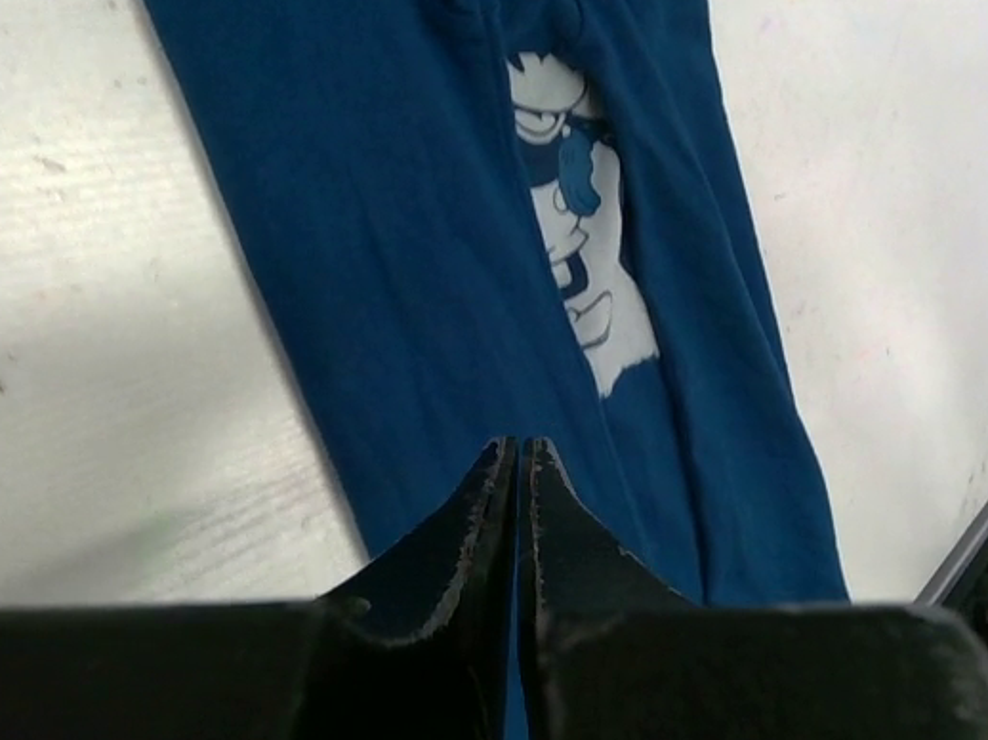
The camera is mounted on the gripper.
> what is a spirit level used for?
it's used to check whether a surface is perfectly horizontal or vertical.
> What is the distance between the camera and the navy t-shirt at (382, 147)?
Roughly 20.6 cm
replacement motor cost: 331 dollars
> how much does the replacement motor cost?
the replacement motor costs 331 dollars.
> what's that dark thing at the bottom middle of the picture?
a gripper's two jaws
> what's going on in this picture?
a dark gripper is hovering over a folded blue garment with a cartoon print, lying on a scuffed white surface.
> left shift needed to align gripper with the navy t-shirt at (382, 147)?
Yes
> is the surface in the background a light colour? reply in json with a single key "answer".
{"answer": "yes"}
